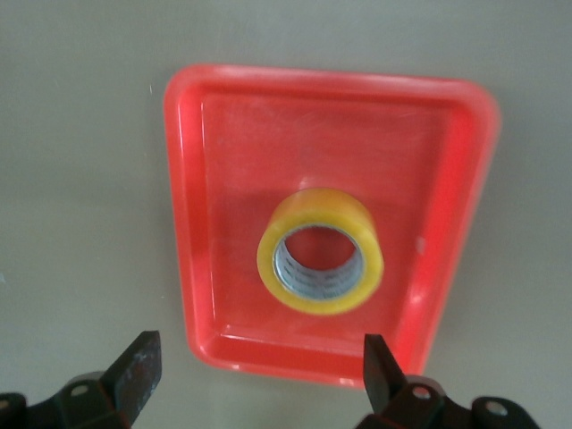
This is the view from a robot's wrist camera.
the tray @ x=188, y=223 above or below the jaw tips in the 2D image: Above
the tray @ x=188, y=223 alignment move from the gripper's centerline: Left by 3 inches, up by 1 inch
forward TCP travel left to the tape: 8 inches
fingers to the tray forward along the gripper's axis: 7 inches
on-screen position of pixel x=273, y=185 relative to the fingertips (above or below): Above
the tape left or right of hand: Right
